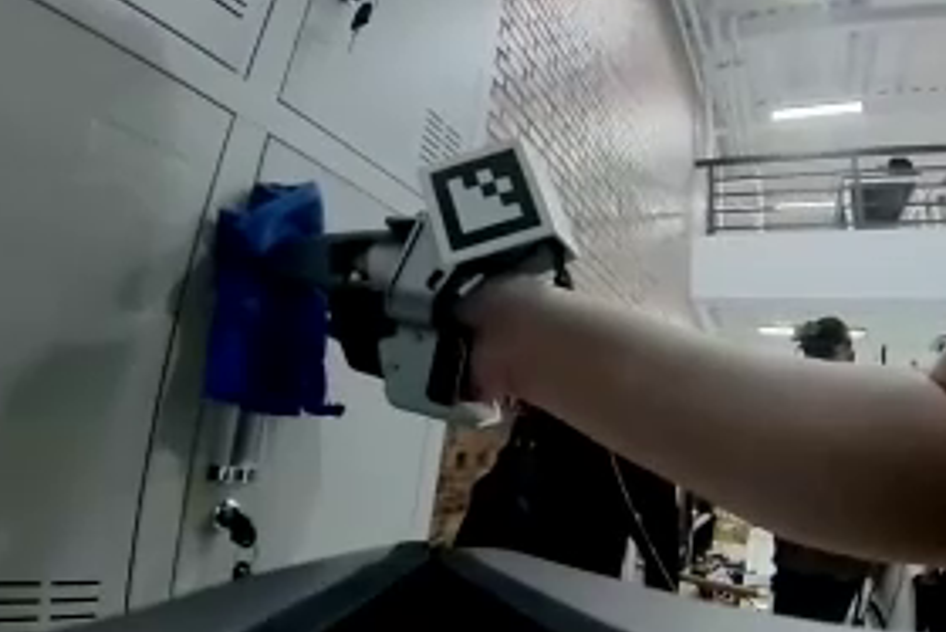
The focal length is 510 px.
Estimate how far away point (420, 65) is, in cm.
51.6
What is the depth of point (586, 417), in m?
0.269
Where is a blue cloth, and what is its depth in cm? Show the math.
Position in the image: (261, 356)
Opposite edges: (275, 187), (275, 414)
Size in the image = 414 - 187 = 227 px
True size ≈ 15.1 cm
Depth = focal length × true size / size in the image = 510 × 15.1 / 227 = 33.9 cm
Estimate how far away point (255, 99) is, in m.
0.349
